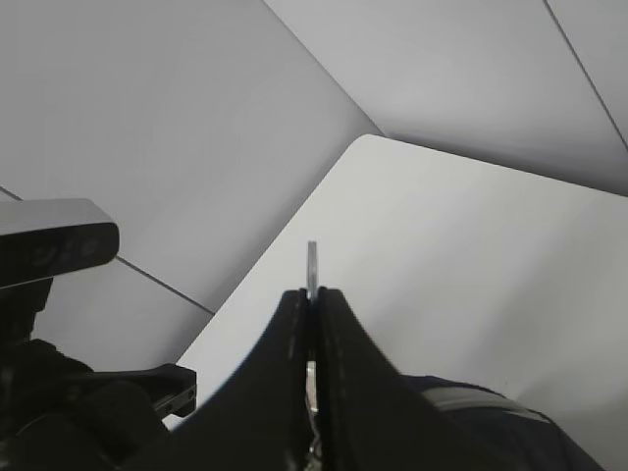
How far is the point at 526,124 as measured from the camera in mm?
429

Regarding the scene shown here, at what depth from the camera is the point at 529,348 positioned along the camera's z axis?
34.1 centimetres

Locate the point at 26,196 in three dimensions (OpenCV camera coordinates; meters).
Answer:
(-0.364, -0.026, 0.610)

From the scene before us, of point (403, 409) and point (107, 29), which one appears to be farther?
point (107, 29)

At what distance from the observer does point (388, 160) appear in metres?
0.63

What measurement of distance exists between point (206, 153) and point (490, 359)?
46.1cm

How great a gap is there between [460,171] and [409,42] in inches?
5.63

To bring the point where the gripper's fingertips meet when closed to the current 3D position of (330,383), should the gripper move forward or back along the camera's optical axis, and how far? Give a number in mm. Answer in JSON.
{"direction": "back", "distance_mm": 43}

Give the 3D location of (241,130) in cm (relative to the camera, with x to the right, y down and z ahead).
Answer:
(-10.5, -12.2, 67.4)

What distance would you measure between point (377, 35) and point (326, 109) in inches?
9.07

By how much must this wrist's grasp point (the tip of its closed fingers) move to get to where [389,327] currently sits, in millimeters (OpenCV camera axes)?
(69, 78, 330)

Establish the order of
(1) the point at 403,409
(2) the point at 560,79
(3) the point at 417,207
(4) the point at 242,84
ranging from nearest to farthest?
(1) the point at 403,409, (2) the point at 560,79, (3) the point at 417,207, (4) the point at 242,84

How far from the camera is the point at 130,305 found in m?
0.70

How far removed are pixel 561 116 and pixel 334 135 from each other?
1.261 ft

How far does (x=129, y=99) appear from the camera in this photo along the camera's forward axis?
0.61 metres

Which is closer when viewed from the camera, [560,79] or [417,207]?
[560,79]

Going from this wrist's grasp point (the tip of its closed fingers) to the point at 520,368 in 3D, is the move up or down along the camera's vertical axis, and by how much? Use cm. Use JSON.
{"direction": "down", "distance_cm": 8.0}

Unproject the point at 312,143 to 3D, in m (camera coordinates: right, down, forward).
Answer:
(-0.006, -0.110, 0.718)

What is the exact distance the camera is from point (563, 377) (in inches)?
12.30

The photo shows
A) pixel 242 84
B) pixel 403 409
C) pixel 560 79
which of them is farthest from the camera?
pixel 242 84

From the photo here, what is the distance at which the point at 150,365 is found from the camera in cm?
73.8

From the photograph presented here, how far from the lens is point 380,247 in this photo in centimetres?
53.2

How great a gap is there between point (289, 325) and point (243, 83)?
60.1cm

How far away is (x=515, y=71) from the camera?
1.225 feet

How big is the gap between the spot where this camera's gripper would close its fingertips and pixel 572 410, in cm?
25.4

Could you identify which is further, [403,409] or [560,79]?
[560,79]

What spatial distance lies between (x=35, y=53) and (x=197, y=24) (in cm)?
18.9
